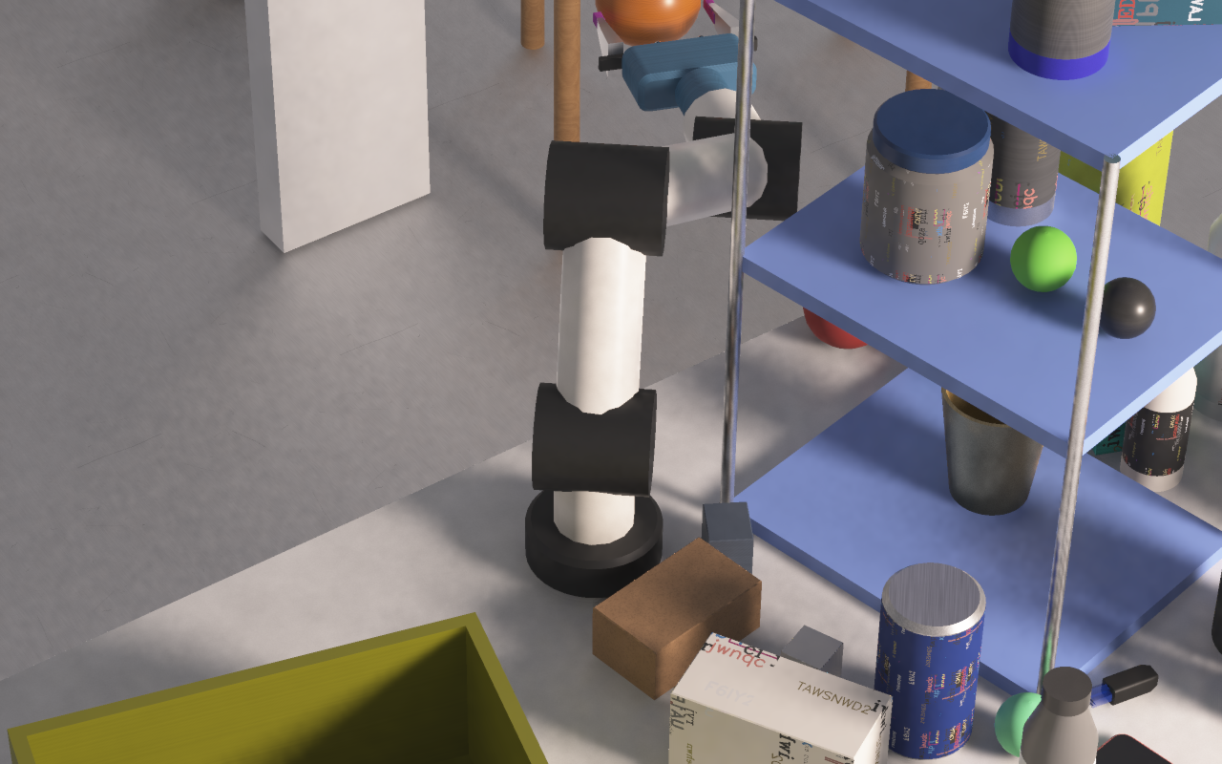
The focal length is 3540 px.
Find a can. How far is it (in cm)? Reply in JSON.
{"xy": [930, 658], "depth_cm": 223.2}
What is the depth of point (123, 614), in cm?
344.1
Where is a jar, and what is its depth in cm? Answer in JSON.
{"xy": [926, 187], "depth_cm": 223.6}
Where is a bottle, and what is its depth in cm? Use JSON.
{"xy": [1061, 721], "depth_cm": 215.1}
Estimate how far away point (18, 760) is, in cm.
212.8
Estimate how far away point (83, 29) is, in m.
4.18
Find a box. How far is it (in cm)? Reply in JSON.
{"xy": [674, 616], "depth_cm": 233.4}
